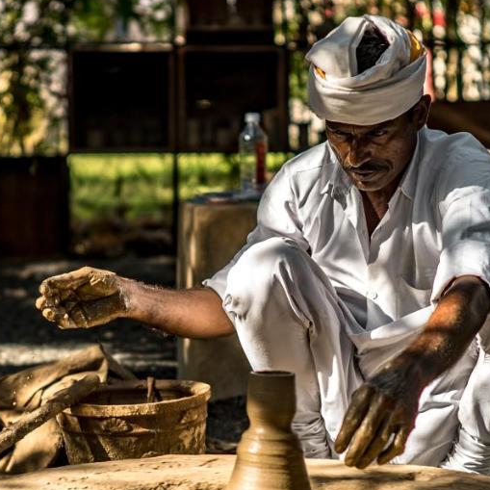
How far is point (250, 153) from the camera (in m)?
5.938
